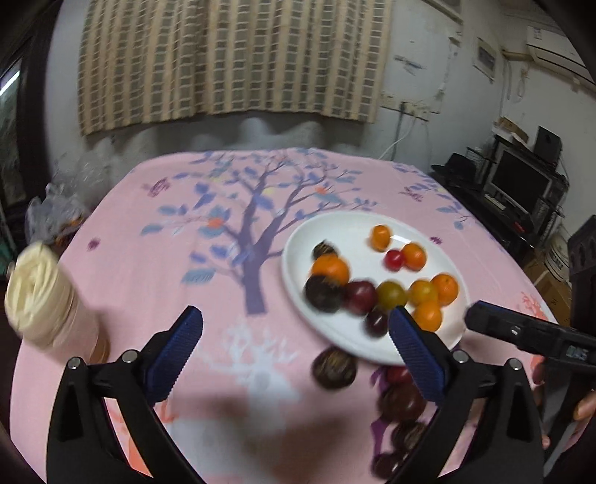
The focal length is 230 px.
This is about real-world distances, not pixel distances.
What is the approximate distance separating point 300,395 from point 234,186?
386 millimetres

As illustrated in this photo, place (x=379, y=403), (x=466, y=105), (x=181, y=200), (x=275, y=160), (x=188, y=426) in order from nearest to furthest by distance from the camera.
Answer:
(x=188, y=426), (x=379, y=403), (x=181, y=200), (x=275, y=160), (x=466, y=105)

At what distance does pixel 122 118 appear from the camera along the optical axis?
683 millimetres

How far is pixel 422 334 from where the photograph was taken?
3.14 inches

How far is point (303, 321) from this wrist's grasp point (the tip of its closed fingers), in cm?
11.5

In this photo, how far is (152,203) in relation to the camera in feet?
1.214

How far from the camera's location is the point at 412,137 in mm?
1075

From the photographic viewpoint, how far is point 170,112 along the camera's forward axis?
0.680m

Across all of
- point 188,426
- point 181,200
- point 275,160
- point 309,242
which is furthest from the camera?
point 275,160

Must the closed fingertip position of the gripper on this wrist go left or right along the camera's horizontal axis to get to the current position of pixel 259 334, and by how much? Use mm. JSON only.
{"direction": "left", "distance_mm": 36}

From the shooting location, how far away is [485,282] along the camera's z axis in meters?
0.299

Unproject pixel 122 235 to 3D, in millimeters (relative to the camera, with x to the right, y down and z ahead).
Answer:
(-277, -15, 293)

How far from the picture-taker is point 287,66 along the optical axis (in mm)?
720

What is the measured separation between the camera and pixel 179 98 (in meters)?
0.628

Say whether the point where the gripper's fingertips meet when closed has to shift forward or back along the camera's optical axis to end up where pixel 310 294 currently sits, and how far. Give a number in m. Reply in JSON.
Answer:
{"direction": "forward", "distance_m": 0.095}

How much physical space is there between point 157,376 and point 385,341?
0.717 ft

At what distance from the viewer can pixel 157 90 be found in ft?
2.021

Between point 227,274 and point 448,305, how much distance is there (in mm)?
297

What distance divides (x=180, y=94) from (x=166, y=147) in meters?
0.343

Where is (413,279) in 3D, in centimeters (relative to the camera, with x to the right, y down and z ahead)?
(17.0, 4.8, 29.6)

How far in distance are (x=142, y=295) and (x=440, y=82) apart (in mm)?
1546

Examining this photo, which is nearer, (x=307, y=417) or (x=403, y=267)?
(x=307, y=417)

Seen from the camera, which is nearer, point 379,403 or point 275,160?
point 379,403

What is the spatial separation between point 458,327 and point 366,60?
1.040 m

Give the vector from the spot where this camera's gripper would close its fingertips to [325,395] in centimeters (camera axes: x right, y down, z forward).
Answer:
(2.8, 10.2, 4.5)

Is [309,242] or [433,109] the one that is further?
[433,109]

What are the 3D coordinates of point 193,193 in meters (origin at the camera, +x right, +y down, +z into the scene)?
(-0.196, -0.101, 0.408)
